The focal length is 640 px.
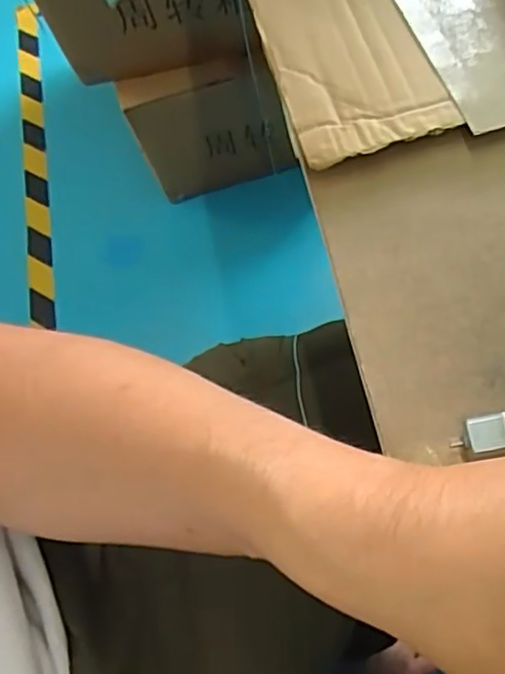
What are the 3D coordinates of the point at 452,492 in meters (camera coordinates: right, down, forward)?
(0.067, 0.051, 0.201)

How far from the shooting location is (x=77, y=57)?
3.759 feet

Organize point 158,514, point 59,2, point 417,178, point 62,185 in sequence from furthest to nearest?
point 62,185 → point 59,2 → point 417,178 → point 158,514

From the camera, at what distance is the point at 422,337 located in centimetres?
29.3

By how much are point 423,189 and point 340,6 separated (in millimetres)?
128

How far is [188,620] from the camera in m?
0.358

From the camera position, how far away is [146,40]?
3.555 feet

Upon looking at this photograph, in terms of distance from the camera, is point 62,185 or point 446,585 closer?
point 446,585

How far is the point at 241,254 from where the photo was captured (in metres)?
1.342

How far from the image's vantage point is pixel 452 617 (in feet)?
0.612

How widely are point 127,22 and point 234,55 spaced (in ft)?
0.552

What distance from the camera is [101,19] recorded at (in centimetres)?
108.0

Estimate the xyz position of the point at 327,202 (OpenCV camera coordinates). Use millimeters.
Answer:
(43, -71, 339)

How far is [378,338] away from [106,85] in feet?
3.459

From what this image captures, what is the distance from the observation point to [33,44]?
67.26 inches

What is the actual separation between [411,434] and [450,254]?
0.095 meters

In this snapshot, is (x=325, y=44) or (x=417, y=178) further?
(x=325, y=44)

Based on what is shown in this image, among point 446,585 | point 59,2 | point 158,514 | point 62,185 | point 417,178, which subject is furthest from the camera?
point 62,185

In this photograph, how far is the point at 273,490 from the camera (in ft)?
0.727

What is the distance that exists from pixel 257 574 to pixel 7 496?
136 millimetres

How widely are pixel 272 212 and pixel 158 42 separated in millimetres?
358

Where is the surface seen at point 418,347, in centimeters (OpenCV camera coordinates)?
(8.0, 0.5, 29.1)
